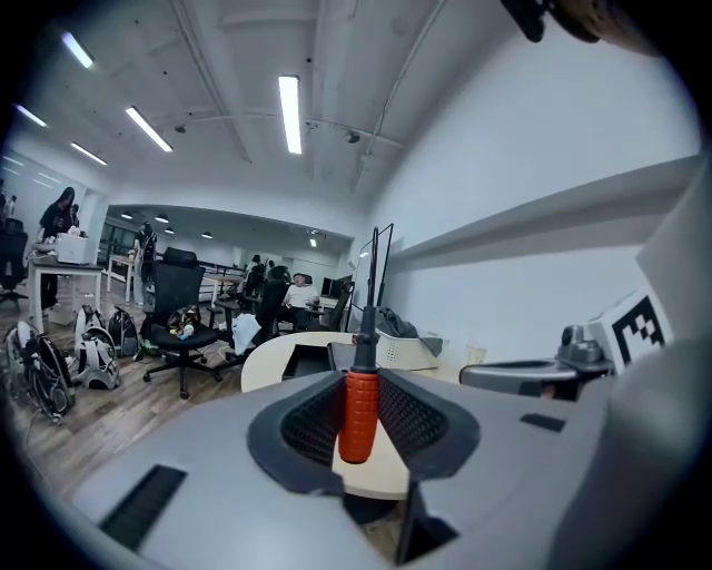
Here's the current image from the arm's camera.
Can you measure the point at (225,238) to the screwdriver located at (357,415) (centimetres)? Roughly 524.1 cm in a straight line.
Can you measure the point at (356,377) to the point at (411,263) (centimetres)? Roughly 158.8 cm in a straight line.
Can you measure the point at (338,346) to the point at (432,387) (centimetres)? Roughly 53.5 cm in a straight line.
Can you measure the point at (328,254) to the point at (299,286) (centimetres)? Roughly 201.9 cm in a straight line.
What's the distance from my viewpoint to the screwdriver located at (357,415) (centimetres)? 9.8 cm or so.
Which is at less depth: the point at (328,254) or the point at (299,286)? The point at (299,286) is nearer.
